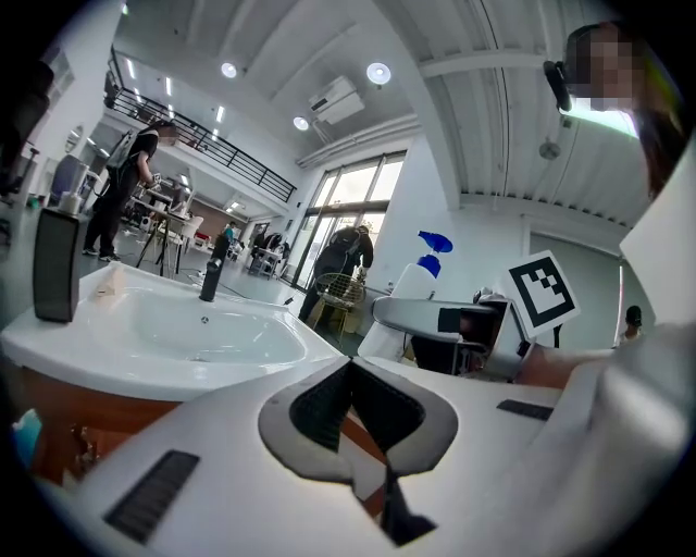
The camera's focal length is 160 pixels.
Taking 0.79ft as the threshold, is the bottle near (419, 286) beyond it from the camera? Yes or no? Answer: no
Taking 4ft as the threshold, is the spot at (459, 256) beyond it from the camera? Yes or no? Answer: yes
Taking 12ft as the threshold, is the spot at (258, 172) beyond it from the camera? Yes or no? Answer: yes
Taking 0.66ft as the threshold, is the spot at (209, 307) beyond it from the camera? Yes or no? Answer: yes
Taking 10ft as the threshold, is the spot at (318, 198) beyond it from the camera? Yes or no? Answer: yes
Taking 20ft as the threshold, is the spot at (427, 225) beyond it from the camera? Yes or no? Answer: no
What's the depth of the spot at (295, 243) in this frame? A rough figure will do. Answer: Depth: 17ft.
